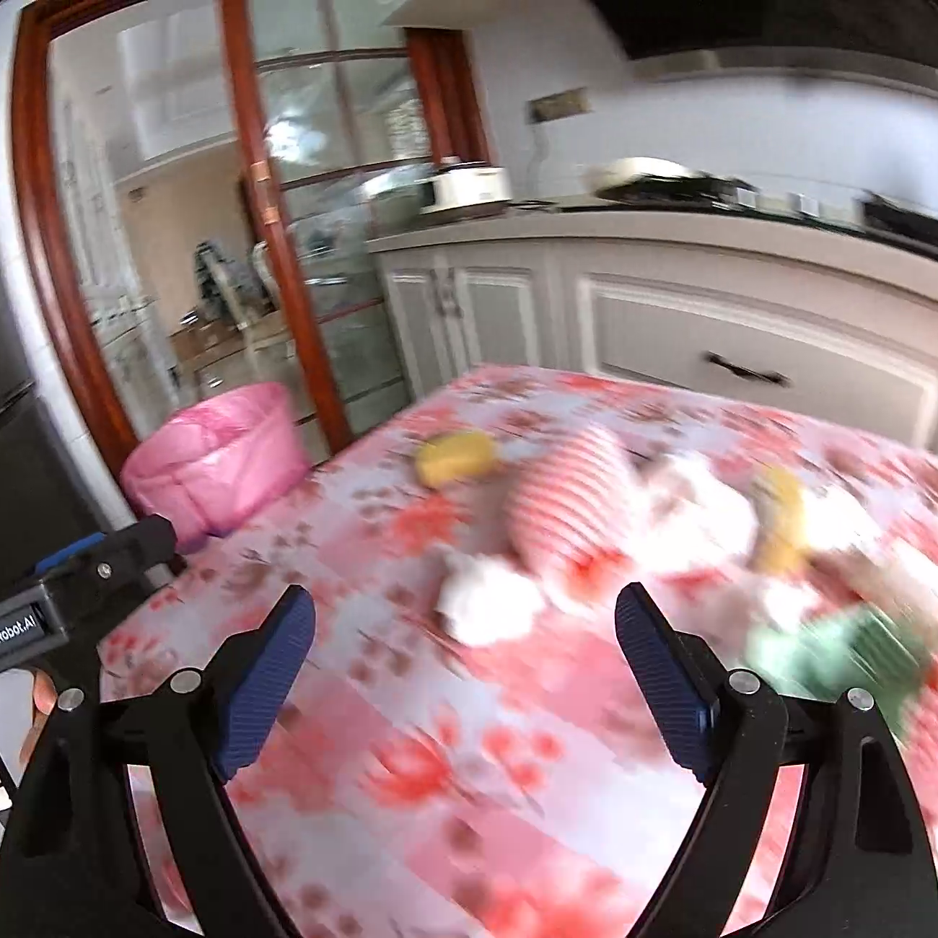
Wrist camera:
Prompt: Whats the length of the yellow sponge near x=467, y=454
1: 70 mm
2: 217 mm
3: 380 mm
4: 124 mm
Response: 1

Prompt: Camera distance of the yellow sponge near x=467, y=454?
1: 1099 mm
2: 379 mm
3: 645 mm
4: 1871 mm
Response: 2

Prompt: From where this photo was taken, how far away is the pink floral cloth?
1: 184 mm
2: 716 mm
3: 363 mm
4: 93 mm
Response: 1

